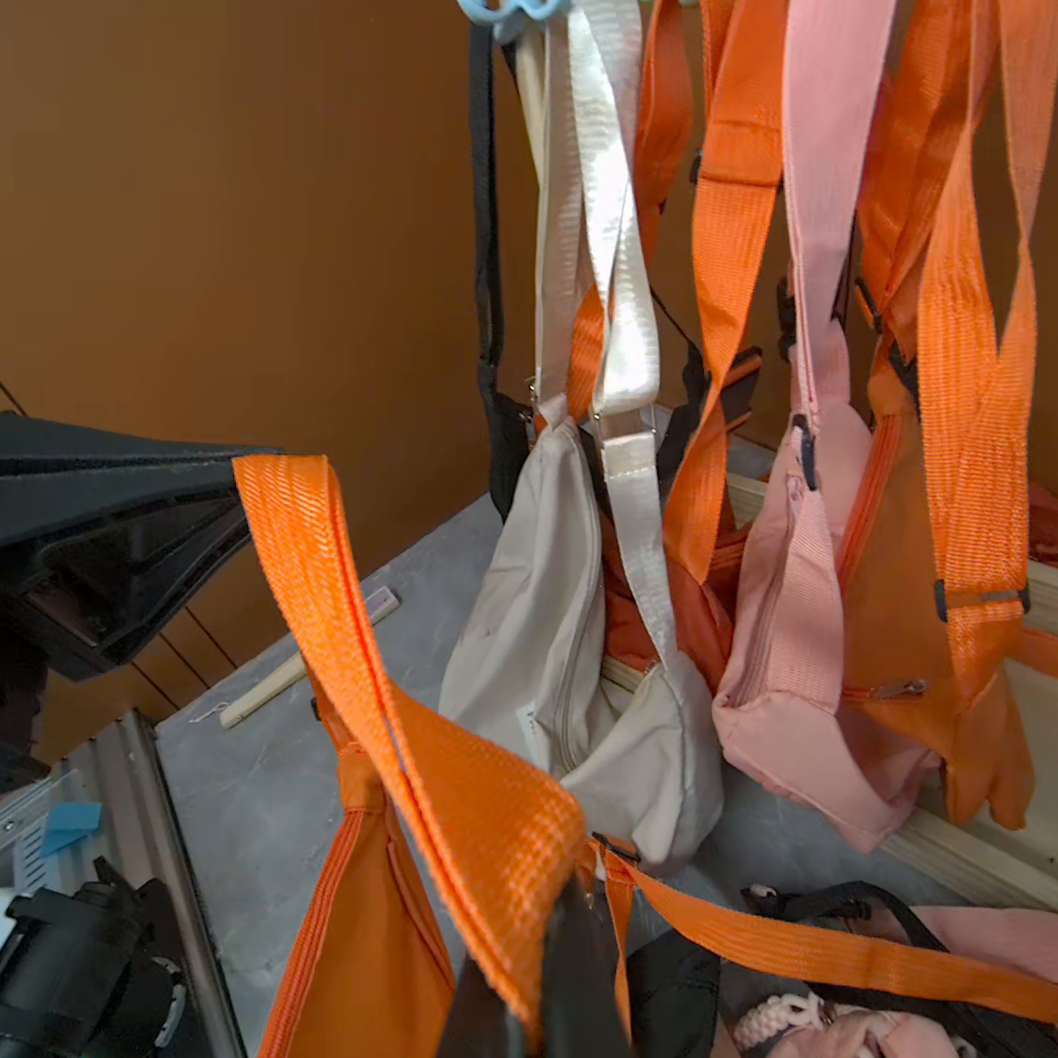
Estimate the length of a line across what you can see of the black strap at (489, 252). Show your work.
Physical size ≈ 31.4 cm
Opposite edges: (469, 38), (513, 497)
Size in pixels = sqrt((513 - 469)^2 + (497 - 38)^2) = 461 px
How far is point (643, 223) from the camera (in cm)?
35.8
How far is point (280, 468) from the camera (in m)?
0.147
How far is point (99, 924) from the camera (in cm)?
40.1
